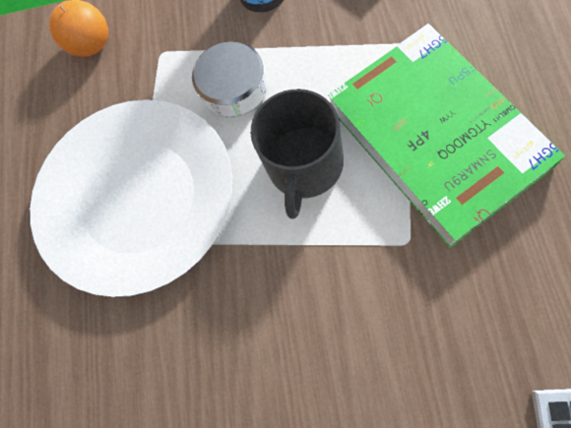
Of the spot at pixel (167, 115) and the spot at pixel (526, 188), the one nearer the lens is the spot at pixel (526, 188).
The can at pixel (230, 79) sits 22.0 in from the camera.
In this image, the depth of the mug at pixel (298, 142) is roughly 21.8 in.
